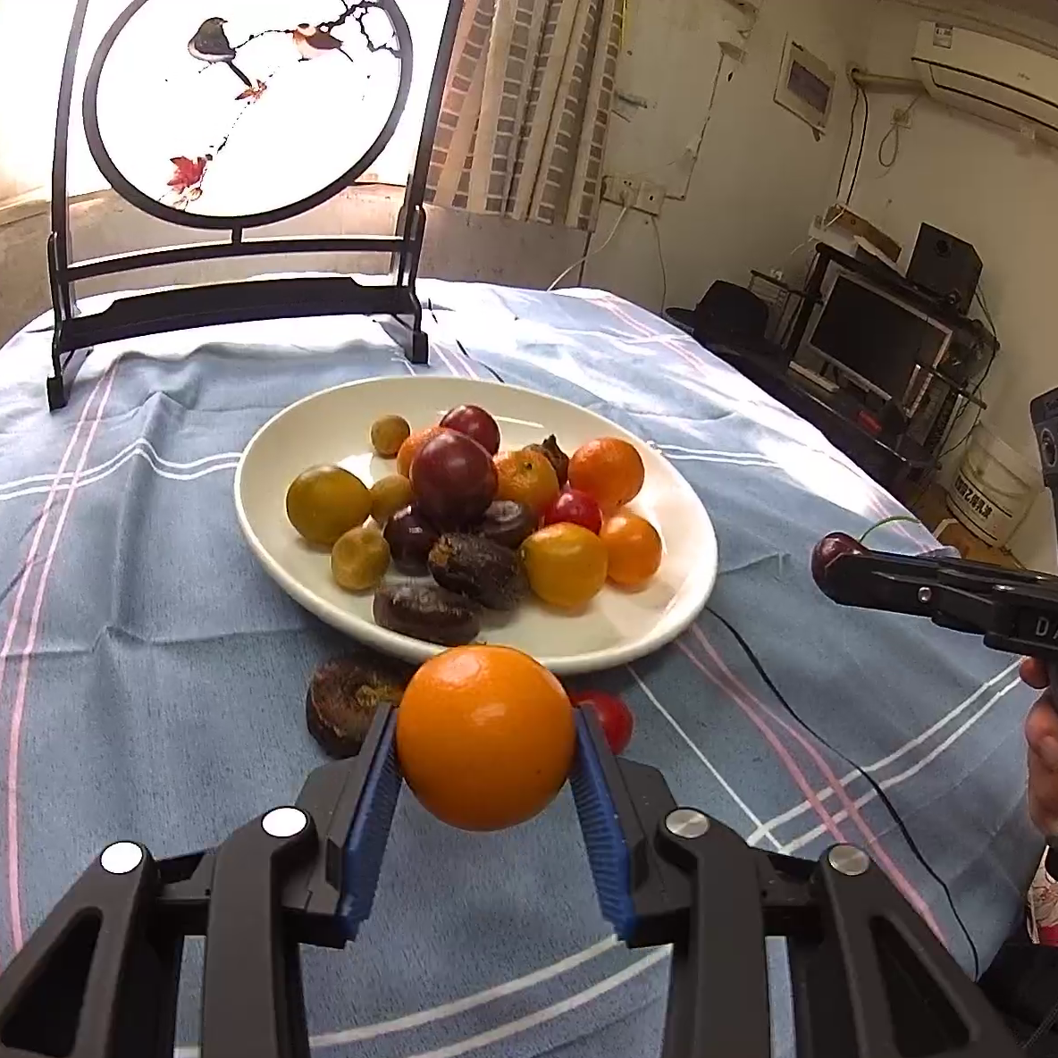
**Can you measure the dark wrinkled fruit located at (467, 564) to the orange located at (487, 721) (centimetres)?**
I'd say 12.7 centimetres.

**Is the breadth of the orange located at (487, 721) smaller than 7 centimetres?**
Yes.

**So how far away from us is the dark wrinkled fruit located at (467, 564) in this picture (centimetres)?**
Approximately 22.0 centimetres.

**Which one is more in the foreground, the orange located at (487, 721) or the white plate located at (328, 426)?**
The orange.

